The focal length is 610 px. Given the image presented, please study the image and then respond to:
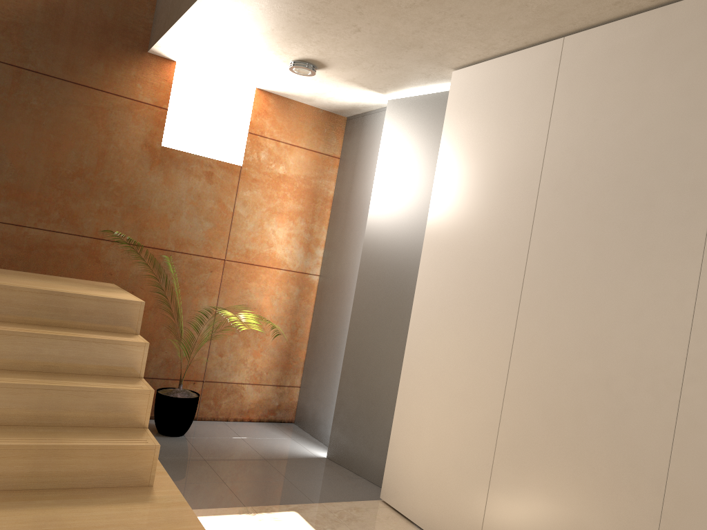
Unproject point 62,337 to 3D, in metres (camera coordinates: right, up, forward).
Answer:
(-1.38, -0.34, 2.90)

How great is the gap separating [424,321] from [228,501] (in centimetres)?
140

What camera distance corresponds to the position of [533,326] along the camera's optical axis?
2.72m

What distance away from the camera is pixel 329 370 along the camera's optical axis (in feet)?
15.1

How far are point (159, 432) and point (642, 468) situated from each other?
3019 millimetres

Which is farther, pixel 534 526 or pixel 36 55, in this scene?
pixel 36 55

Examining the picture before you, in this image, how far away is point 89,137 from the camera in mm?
4038

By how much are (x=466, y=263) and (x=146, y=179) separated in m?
2.36

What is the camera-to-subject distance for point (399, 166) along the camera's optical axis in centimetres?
405

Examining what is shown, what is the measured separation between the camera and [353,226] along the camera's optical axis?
15.2 ft

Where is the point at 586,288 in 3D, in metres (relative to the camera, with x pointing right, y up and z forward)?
(0.96, -0.10, 2.51)

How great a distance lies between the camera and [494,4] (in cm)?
267

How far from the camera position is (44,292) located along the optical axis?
3070mm

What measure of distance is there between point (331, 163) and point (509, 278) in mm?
2434

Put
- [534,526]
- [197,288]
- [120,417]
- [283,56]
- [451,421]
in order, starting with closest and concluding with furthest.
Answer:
[534,526] → [120,417] → [451,421] → [283,56] → [197,288]

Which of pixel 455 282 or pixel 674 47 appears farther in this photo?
pixel 455 282

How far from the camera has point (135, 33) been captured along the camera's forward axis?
4136mm

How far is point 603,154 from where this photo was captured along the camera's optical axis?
254cm

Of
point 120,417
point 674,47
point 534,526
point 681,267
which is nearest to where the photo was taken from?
point 681,267

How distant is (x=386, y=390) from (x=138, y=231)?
2.02 metres

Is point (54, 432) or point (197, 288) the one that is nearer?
point (54, 432)

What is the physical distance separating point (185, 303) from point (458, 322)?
2.19 meters

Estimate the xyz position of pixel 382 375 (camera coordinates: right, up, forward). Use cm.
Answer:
(18, -70, 390)
